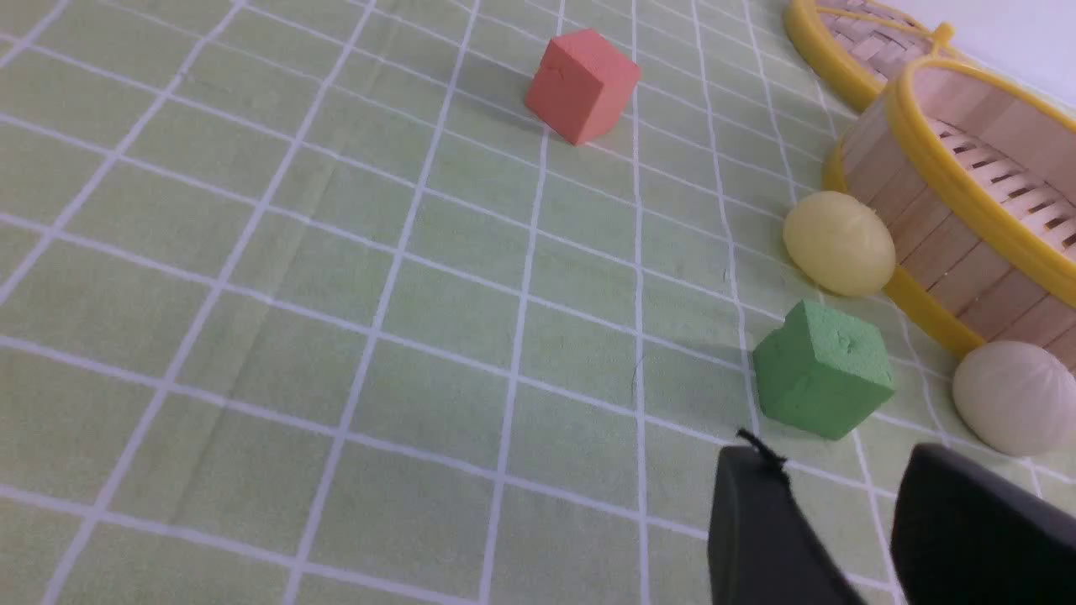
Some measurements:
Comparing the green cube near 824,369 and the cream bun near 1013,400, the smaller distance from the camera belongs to the green cube.
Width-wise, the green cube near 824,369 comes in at 52 mm.
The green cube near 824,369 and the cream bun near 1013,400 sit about 107 mm from each other.
